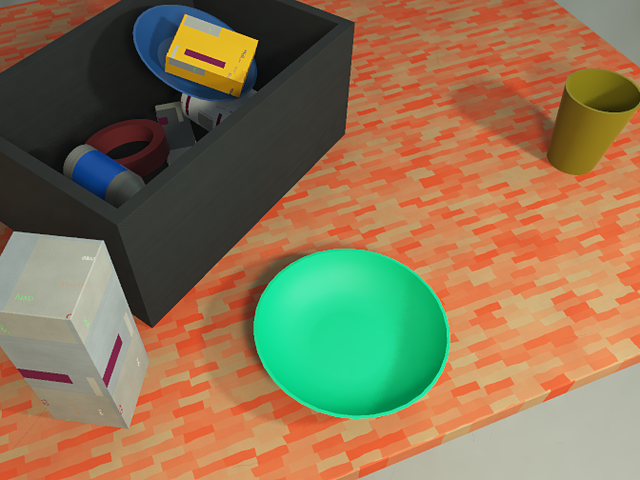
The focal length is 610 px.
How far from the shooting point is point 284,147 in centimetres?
70.7

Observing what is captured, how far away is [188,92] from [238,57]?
73mm

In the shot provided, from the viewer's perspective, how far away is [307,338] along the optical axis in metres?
0.637

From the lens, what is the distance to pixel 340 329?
0.646 metres

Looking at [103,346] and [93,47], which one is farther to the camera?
[93,47]

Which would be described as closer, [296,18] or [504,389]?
[504,389]

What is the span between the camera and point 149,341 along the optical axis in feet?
2.071

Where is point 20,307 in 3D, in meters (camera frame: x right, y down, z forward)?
(-0.213, 0.048, 0.422)

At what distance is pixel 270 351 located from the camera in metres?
0.603

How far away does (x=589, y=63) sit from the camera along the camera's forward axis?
963 mm

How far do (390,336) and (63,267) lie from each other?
339mm

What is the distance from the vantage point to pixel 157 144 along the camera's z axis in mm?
715

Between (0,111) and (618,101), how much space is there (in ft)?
2.376

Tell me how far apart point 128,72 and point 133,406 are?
1.424ft

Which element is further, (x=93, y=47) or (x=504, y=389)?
(x=93, y=47)

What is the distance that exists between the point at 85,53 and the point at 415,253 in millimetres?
455

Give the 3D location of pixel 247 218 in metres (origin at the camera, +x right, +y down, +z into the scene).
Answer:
(-0.085, -0.025, 0.711)

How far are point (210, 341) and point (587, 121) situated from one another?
499mm

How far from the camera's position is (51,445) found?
558 millimetres

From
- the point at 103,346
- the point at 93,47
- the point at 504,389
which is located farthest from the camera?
the point at 93,47

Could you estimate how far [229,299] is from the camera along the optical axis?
66.8cm

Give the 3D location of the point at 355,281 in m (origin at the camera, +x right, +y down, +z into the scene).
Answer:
(0.039, 0.045, 0.671)

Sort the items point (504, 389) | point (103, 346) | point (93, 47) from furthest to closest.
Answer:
point (93, 47) > point (504, 389) > point (103, 346)
